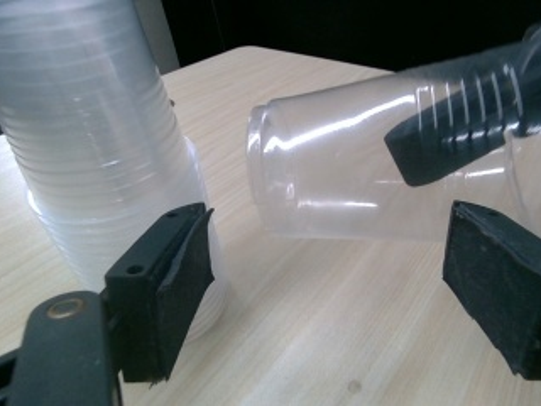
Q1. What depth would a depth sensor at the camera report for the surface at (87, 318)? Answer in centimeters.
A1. 6.5 centimetres

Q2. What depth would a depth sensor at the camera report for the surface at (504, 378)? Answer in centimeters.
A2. 16.8 centimetres

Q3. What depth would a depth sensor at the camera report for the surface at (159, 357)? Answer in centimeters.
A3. 7.5 centimetres

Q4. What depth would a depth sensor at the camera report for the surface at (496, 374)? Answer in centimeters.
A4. 16.9 centimetres

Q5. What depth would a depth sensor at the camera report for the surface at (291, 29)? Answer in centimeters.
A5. 119.8 centimetres

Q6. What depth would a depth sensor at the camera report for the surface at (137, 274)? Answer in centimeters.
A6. 7.1 centimetres

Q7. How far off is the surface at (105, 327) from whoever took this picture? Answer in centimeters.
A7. 6.4 centimetres

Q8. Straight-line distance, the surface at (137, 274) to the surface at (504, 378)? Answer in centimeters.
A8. 18.2 centimetres

